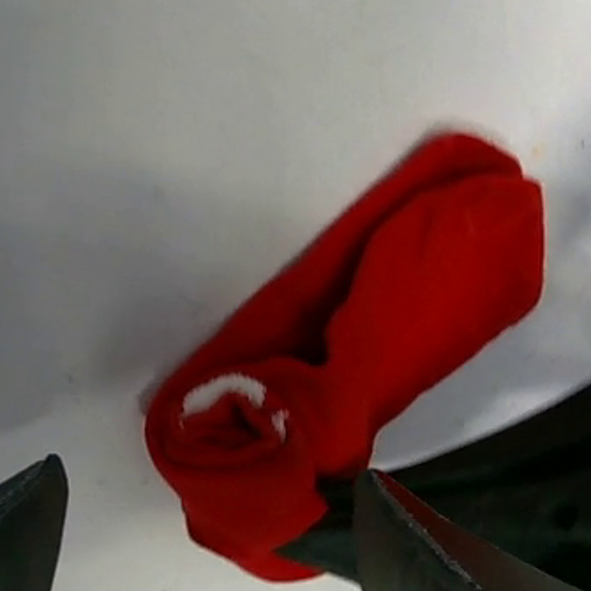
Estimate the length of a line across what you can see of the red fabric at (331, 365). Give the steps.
Real size ≈ 14.1 cm
Edges: (192, 537), (504, 152)
Size in pixels = √((504 − 192)² + (537 − 152)²) = 496 px
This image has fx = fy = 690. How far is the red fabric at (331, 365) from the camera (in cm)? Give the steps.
Distance from the camera = focal length × real size ÷ size in pixels = 690 × 14.1 ÷ 496 = 19.6 cm
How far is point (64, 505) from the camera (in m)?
0.15
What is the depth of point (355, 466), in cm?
20.4
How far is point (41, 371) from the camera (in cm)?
16.0
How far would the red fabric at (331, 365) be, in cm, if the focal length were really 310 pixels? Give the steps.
Distance from the camera = focal length × real size ÷ size in pixels = 310 × 14.1 ÷ 496 = 8.8 cm
